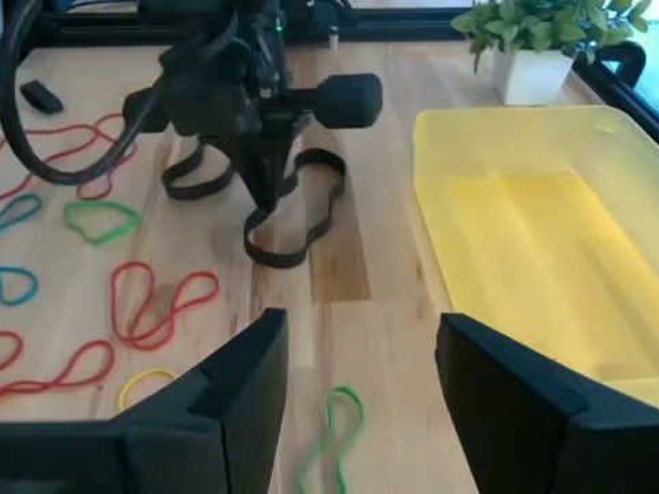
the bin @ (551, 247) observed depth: 35.9 centimetres
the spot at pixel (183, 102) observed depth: 26.3 centimetres
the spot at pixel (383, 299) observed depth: 32.3 centimetres
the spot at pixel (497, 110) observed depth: 38.0 centimetres
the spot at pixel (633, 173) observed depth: 37.7 centimetres
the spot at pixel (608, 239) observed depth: 36.7 centimetres
